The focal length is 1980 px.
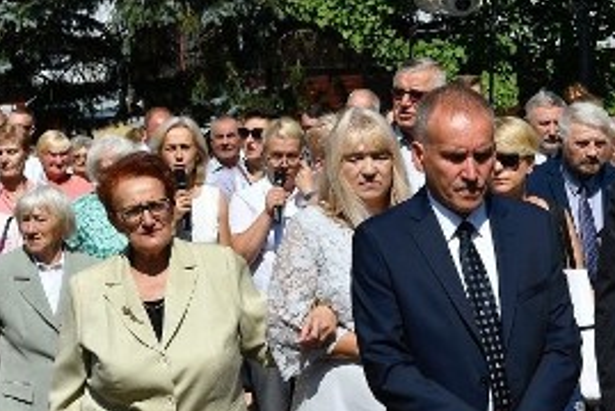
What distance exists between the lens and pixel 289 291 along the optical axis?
678 cm

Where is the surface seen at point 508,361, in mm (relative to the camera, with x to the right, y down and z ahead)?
(567, 441, 5547)

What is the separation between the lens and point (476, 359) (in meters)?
5.52

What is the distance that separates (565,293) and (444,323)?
1.43 feet

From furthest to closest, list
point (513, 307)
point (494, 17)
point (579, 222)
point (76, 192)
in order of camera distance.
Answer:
point (494, 17)
point (76, 192)
point (579, 222)
point (513, 307)

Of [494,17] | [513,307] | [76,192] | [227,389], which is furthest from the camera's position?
[494,17]

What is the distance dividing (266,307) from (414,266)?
138 cm

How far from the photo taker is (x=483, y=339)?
5.54m

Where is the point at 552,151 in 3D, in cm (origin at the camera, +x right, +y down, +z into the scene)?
(126, -28, 1015)

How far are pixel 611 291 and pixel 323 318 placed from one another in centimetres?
135

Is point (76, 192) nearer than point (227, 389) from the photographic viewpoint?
No

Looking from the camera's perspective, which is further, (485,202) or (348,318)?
(348,318)

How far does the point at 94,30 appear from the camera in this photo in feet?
80.8

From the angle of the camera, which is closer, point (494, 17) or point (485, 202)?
point (485, 202)

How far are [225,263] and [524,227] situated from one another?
1422 mm

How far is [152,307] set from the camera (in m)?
6.67

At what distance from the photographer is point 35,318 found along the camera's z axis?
837cm

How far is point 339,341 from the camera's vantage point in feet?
21.9

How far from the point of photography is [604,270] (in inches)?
293

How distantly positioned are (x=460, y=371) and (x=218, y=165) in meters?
7.56

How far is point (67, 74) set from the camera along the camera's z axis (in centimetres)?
2511

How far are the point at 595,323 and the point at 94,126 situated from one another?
18.2m

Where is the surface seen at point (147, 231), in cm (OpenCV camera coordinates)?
(-53, 9, 665)
